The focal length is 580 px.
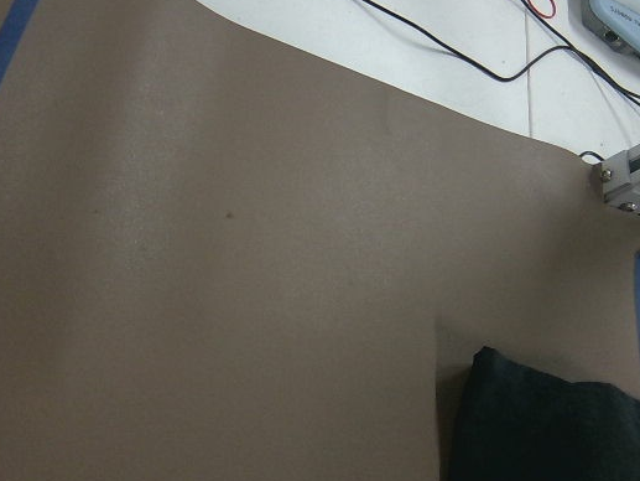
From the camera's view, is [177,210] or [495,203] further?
[495,203]

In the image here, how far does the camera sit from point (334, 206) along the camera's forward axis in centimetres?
31.0

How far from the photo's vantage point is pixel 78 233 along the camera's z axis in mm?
253

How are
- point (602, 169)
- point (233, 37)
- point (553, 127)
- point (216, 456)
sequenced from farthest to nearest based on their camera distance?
point (553, 127)
point (602, 169)
point (233, 37)
point (216, 456)

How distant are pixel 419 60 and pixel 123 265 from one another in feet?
1.21

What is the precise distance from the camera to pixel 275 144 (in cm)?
30.8

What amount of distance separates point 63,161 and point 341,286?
144 millimetres

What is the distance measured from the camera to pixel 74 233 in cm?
25.2

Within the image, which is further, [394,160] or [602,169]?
[602,169]

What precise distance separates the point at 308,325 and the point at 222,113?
0.390 ft

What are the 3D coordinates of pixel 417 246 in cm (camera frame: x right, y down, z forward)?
(5.5, 0.3, 32.3)

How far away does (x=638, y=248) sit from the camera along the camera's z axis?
1.291ft

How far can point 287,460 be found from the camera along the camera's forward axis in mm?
256

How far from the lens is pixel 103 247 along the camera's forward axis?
0.26 m

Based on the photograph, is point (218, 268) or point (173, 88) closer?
point (218, 268)

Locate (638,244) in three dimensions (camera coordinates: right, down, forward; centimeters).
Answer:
(21.9, 0.3, 39.5)

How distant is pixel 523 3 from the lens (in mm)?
615

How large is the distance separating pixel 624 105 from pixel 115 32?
1.811ft

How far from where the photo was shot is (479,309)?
32.6 cm

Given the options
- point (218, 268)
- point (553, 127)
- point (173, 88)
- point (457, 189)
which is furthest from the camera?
point (553, 127)

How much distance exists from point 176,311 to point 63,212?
66 mm

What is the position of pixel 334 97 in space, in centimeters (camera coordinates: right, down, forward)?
(0.9, -8.4, 33.5)

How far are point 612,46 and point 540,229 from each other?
15.95 inches
